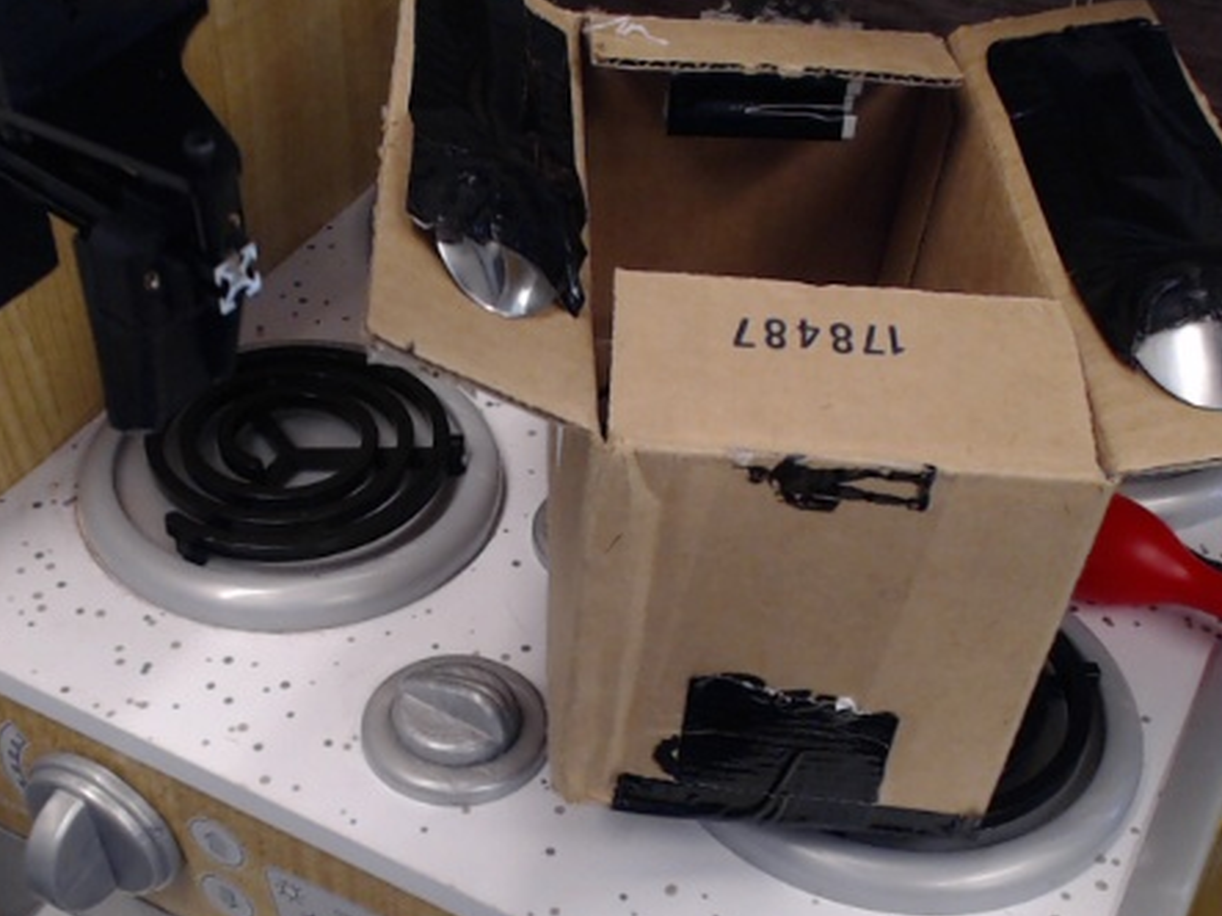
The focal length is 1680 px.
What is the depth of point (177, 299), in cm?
29.6
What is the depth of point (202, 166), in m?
0.270
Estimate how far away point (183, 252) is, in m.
0.285
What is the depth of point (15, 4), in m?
0.267
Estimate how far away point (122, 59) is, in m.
0.289
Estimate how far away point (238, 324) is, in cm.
31.8
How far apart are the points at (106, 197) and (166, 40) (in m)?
0.029
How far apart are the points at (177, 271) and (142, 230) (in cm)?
1.0
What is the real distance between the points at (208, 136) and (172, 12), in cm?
3.6
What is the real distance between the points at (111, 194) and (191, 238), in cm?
2.0
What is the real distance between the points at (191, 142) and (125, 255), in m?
0.022
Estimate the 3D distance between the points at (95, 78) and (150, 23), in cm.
1.6
